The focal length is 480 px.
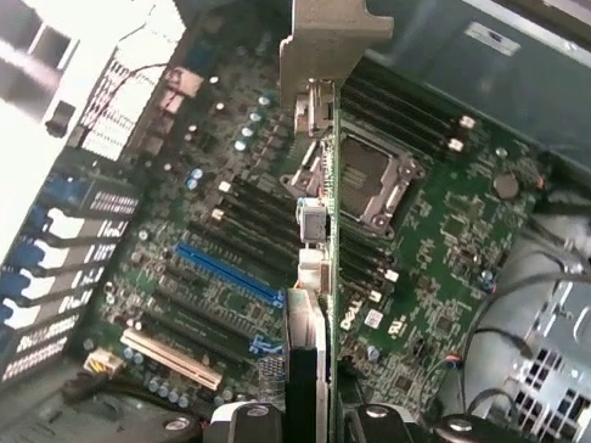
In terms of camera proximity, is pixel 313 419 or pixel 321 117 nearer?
pixel 313 419

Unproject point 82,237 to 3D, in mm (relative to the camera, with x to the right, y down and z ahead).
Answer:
(-140, 11, 309)

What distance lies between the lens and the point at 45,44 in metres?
0.369

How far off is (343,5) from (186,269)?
306 mm

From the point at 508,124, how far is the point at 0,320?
1.257ft

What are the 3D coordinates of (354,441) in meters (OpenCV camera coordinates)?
(0.012, 0.046, 0.099)

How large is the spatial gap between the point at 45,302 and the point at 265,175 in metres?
0.185

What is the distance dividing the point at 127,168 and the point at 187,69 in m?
0.091

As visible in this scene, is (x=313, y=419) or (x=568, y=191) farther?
(x=568, y=191)

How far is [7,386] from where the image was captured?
30.3 centimetres

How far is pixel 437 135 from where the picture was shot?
391 millimetres

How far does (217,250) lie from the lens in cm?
38.6

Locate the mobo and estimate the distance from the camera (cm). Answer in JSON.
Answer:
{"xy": [433, 224], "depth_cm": 39.3}

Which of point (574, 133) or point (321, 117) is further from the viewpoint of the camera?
point (574, 133)

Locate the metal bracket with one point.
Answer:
(335, 29)

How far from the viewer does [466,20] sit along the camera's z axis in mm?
279

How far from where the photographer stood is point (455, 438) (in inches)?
3.72

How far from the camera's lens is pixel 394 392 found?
388 millimetres

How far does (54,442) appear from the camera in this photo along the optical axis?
0.278m
